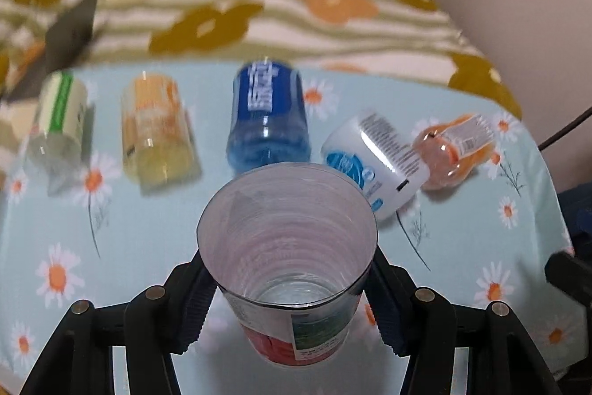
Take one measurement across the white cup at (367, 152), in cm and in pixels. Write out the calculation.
True span ≈ 8.5 cm
Edge pixels: (342, 125), (411, 199)
Span in pixels = √((411 − 342)² + (199 − 125)²) = 101 px
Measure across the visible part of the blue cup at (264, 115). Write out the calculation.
True span ≈ 6.4 cm
Edge pixels: (231, 120), (305, 110)
Span in pixels = √((305 − 231)² + (120 − 110)²) = 75 px
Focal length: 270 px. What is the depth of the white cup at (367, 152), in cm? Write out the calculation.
Depth = focal length × true span ÷ span in pixels = 270 × 8.5 ÷ 101 = 22.7 cm
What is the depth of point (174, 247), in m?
0.20
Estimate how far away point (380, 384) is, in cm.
16.4
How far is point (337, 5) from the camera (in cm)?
72.6
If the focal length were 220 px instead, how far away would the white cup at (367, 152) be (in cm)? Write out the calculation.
Depth = focal length × true span ÷ span in pixels = 220 × 8.5 ÷ 101 = 18.5 cm
